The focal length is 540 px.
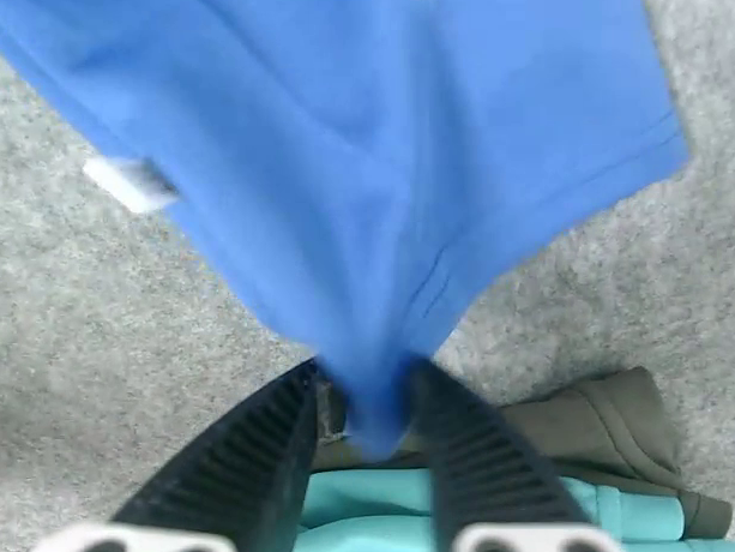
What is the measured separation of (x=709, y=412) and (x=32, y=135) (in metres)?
0.273

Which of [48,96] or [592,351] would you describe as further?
[592,351]

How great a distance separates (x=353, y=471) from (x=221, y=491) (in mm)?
136

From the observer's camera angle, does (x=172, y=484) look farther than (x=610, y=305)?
No

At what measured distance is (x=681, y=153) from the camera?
6.91 inches

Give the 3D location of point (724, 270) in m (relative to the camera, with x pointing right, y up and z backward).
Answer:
(0.131, 0.002, -0.195)

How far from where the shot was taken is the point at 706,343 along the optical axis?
0.682ft

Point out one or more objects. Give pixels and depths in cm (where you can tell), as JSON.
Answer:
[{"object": "white label", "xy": [133, 183]}, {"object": "olive garment", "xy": [588, 437], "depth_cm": 20.0}]

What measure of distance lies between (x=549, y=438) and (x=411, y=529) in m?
0.062

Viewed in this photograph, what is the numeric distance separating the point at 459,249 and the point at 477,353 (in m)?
0.056

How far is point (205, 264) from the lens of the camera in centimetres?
19.5

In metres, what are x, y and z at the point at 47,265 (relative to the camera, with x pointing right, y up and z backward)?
(-0.113, 0.004, -0.196)

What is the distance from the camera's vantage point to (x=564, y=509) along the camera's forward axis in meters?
0.082

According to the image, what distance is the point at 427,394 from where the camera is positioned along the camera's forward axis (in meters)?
0.115

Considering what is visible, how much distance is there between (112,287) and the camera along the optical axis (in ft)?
0.653

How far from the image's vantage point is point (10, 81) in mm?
170

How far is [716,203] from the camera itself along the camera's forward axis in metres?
0.185
